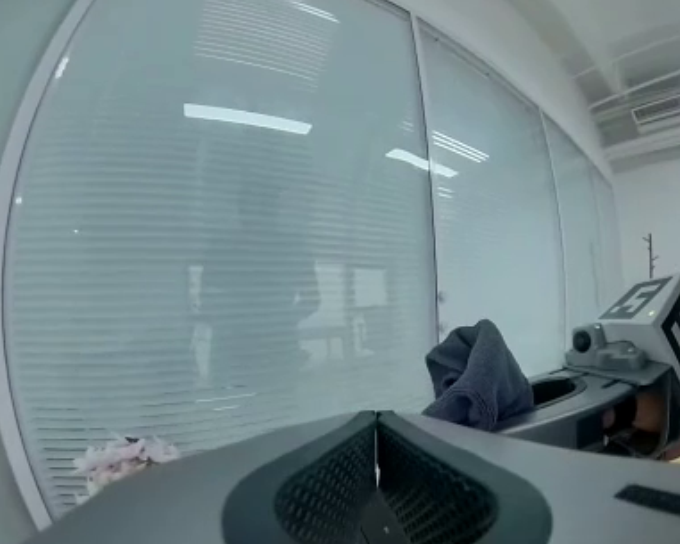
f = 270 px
[INFO] camera-to-cloth @ x=475, y=375 distance (mm): 119
[INFO] closer to camera (the spot at x=190, y=88 vs the spot at x=518, y=182): spot at x=190, y=88
[INFO] nearer to lens (the spot at x=468, y=280 / the spot at x=325, y=384): spot at x=325, y=384
[INFO] depth of the spot at x=241, y=288 (mm): 579
